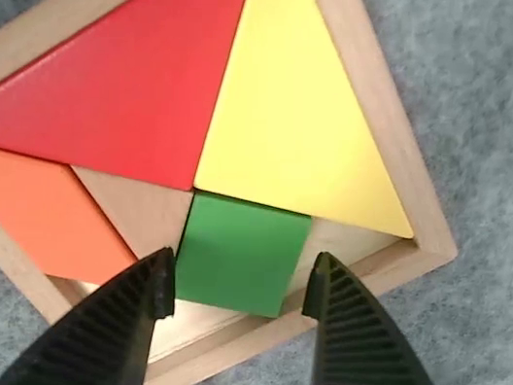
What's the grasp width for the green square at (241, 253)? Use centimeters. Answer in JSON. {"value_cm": 3.7}
